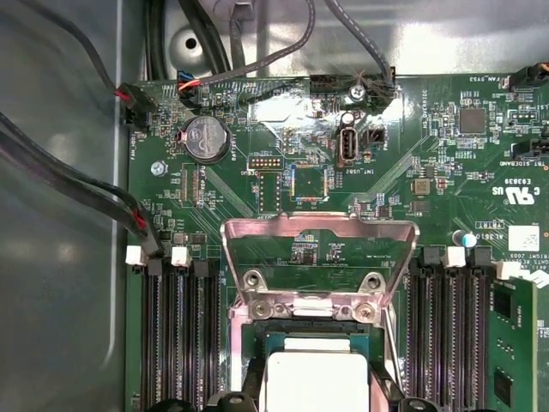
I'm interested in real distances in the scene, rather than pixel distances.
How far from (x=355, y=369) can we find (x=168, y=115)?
137 mm

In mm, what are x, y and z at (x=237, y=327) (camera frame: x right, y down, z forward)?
(-18, 55, 160)

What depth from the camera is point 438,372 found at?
0.161 metres

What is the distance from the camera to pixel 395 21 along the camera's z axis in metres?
0.158

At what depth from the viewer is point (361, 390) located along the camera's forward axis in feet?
0.437

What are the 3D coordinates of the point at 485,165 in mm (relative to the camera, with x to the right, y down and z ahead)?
(97, -21, 156)

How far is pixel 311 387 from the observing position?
137 millimetres

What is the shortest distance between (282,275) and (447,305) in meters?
0.078

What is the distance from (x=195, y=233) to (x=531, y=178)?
15.8cm

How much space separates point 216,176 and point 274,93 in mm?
46

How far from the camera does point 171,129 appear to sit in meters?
0.156

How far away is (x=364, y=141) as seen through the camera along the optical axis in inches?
6.13

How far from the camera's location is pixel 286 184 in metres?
0.158

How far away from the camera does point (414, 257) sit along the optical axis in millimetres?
158
